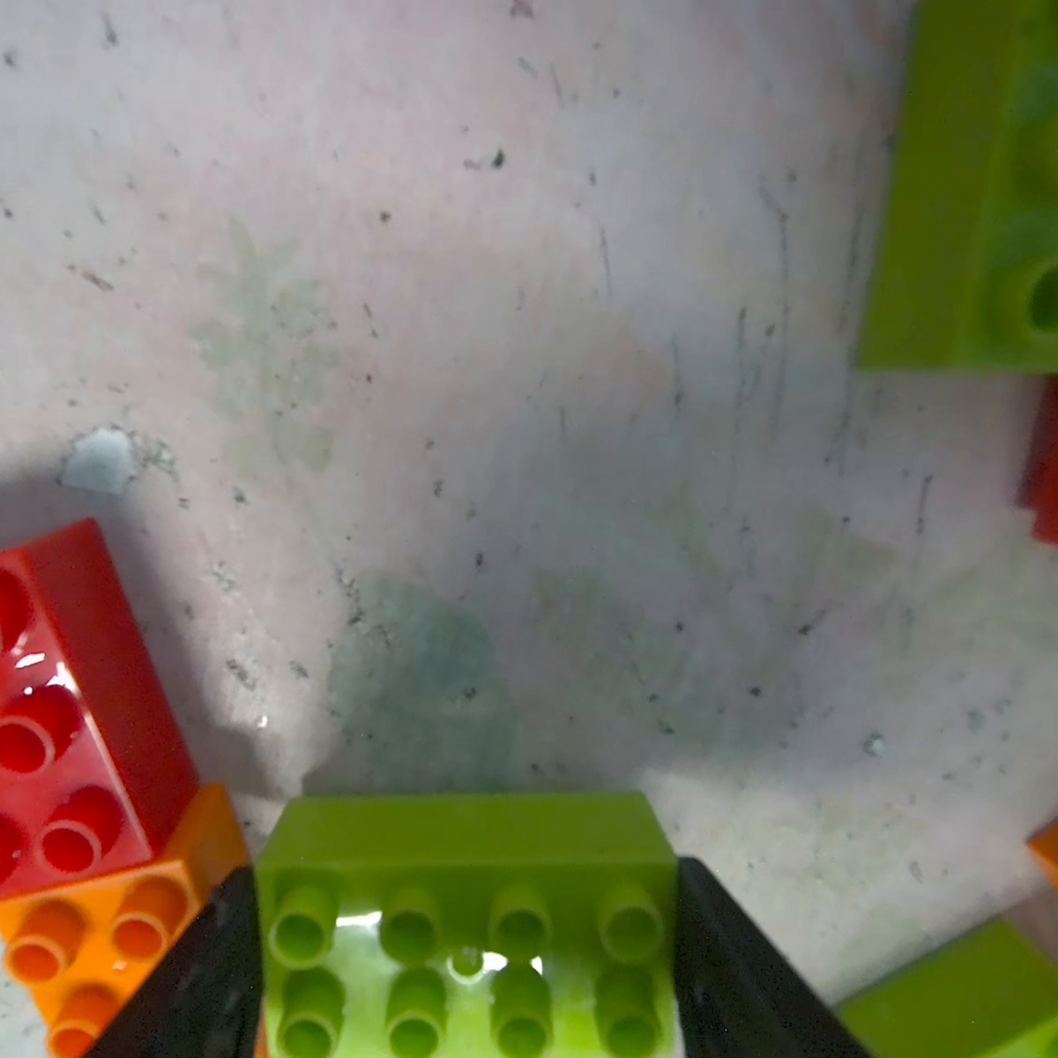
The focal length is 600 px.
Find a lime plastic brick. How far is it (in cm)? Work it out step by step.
Pixel: (464, 923)
Edge pixels: (262, 927), (673, 925)
Span in the image = sqrt((673 - 262)^2 + (927 - 925)^2) = 411 px
Physical span ≈ 5.6 cm
Depth = focal length * physical span / span in the image = 600 * 5.6 / 411 = 8.2 cm
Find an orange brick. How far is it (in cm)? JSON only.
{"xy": [87, 935], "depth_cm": 9.2}
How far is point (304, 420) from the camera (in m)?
0.096
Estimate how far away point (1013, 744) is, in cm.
11.7
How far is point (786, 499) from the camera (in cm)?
10.3
